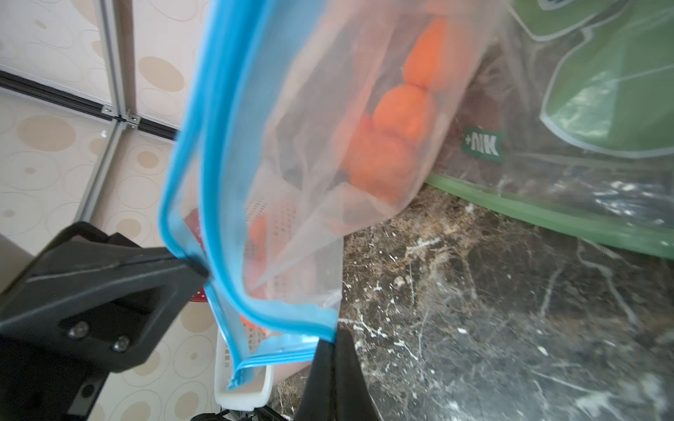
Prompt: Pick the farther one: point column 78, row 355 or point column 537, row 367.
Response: Point column 537, row 367

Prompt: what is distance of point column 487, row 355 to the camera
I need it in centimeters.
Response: 19.3 centimetres

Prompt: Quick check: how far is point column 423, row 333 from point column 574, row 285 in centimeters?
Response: 13.0 centimetres

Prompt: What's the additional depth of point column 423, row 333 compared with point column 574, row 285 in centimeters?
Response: 8.1 centimetres

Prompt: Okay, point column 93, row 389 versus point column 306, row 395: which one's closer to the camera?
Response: Point column 306, row 395

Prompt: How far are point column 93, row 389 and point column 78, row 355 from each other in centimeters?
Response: 2.7 centimetres

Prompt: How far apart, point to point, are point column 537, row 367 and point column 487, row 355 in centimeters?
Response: 3.3 centimetres

